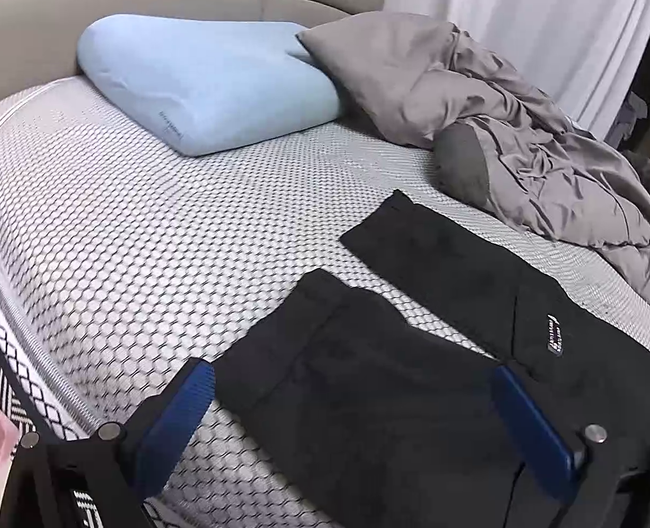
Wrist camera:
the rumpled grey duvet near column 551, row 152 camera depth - 69.0 cm
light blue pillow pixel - column 200, row 82
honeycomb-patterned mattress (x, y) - column 146, row 249
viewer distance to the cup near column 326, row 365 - Not in view
